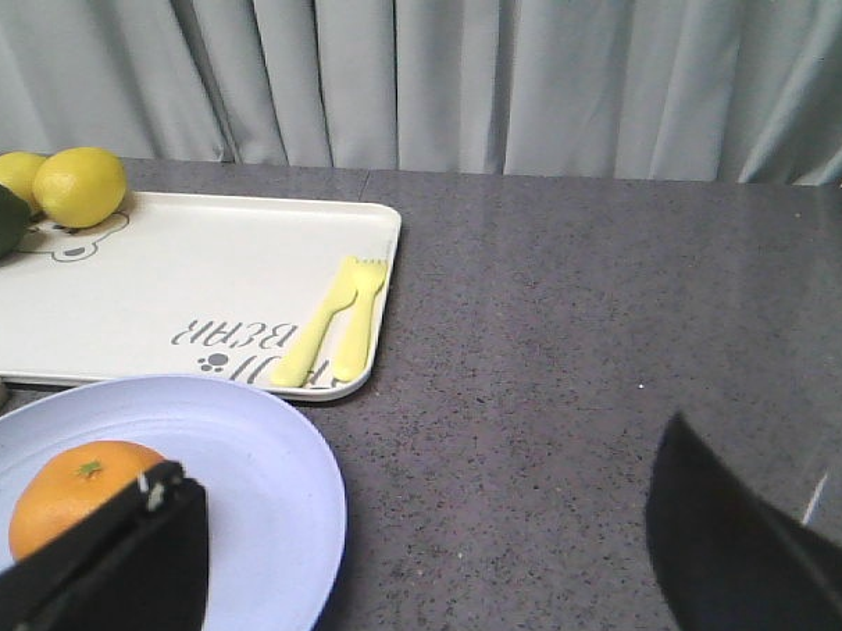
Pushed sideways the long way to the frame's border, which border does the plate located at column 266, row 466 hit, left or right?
right
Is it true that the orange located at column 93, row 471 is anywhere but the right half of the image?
yes
